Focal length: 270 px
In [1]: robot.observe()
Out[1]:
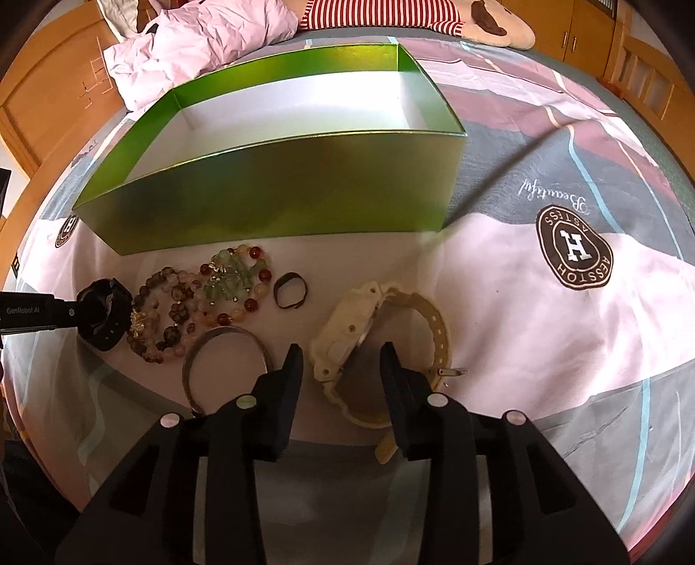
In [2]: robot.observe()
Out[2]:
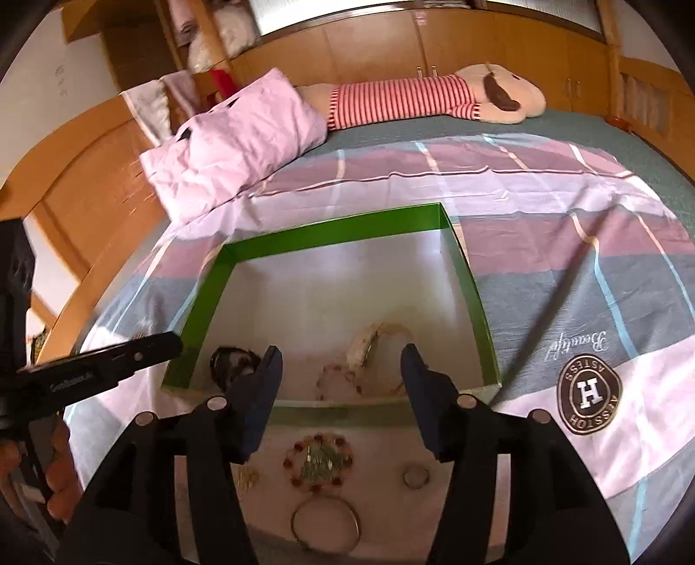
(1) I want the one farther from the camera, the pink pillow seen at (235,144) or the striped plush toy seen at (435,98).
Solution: the striped plush toy
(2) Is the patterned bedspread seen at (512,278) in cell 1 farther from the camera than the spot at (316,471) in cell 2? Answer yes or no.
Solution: no
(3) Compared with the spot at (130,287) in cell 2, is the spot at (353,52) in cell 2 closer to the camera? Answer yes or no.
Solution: no
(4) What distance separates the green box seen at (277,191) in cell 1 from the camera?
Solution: 5.3 inches
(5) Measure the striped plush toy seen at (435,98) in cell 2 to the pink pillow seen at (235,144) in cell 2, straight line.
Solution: 26.5 inches
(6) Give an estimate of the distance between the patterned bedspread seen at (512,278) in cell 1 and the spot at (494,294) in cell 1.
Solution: 0.7 inches
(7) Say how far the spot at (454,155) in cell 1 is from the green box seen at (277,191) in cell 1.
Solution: 3.6 inches
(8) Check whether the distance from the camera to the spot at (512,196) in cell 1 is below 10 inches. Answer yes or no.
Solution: yes
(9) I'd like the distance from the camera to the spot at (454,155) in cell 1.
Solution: 4.3 inches
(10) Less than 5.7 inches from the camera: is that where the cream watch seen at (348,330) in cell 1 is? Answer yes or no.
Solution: yes
